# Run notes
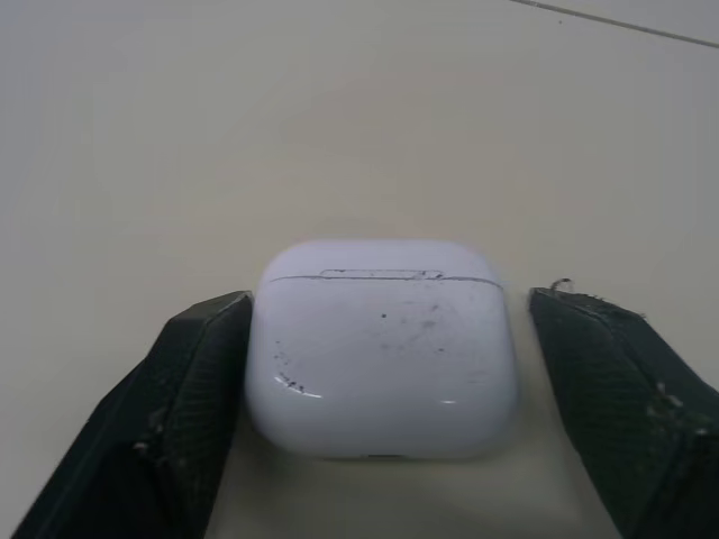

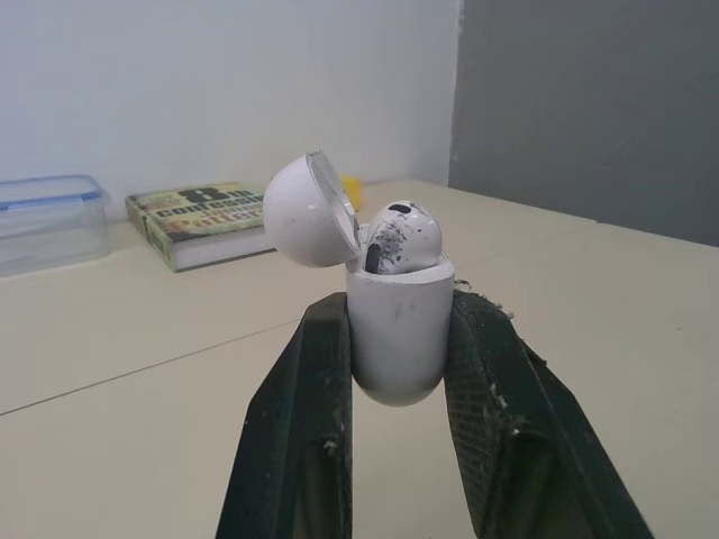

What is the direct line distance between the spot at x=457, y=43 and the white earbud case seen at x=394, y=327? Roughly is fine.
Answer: 93 cm
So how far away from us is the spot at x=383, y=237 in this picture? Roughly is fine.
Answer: 8 cm
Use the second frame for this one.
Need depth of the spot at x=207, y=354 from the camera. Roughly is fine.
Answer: 30 cm
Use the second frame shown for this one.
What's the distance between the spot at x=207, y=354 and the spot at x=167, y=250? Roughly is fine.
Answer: 18 cm
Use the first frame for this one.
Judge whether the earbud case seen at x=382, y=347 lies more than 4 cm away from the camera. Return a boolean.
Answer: true
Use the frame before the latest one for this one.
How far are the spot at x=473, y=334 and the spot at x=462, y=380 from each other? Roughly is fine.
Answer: 1 cm
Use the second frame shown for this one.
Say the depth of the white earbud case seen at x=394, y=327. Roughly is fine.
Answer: 8 cm
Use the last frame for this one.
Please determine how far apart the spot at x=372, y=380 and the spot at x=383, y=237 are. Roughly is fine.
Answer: 3 cm
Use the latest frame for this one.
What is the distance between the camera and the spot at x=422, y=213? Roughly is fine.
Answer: 8 cm
